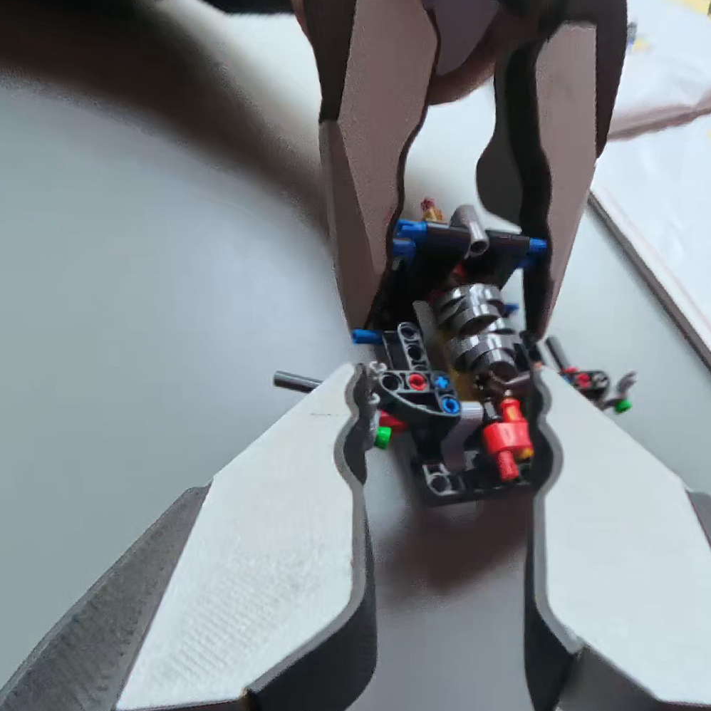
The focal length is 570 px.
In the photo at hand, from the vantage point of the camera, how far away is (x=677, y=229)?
0.254 metres

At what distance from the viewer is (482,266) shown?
0.197 metres

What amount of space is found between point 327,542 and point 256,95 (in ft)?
0.968

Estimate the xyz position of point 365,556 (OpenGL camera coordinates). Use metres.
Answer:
(0.002, -0.029, -0.079)

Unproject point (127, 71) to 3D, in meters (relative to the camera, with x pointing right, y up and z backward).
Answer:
(-0.113, 0.142, -0.342)

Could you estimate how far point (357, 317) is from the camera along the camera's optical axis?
191mm

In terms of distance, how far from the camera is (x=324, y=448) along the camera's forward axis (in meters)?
0.104

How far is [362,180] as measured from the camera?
17.7 centimetres

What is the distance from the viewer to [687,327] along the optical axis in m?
0.225

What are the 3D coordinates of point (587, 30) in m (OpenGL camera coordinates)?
(0.076, 0.103, -0.189)

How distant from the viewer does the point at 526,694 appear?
157 millimetres

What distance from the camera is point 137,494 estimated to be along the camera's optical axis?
8.18 inches

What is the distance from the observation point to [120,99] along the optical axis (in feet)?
1.083
